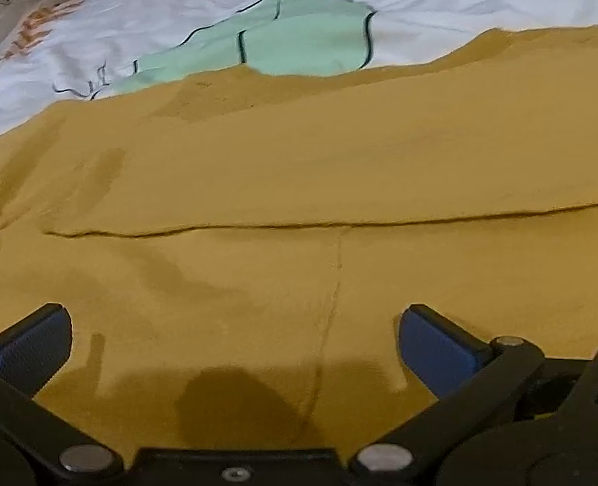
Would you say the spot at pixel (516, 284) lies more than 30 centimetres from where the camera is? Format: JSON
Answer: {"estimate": false}
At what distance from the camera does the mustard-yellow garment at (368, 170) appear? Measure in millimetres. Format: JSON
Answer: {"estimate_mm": 206}
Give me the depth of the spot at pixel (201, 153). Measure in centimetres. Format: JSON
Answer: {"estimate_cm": 25.6}
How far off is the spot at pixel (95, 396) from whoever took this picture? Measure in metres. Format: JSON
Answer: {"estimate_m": 0.156}
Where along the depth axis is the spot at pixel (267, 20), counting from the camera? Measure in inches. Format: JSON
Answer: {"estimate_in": 16.0}
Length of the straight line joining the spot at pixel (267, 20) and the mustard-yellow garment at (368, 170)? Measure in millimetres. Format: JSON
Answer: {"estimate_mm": 263}
